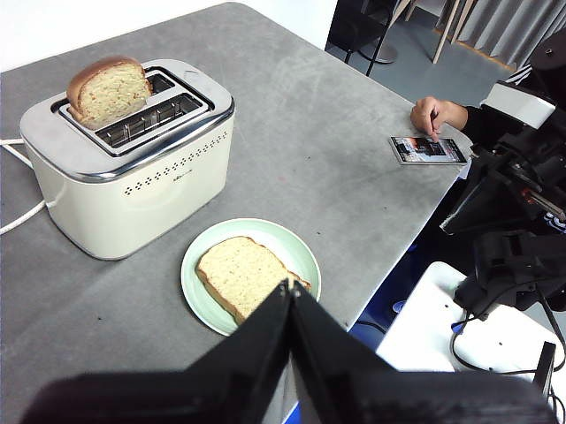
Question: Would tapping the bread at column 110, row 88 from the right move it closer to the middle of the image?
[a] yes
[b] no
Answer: b

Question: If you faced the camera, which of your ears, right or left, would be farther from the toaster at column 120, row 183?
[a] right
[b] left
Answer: b

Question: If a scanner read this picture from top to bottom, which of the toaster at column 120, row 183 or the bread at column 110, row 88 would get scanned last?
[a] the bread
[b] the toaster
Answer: b

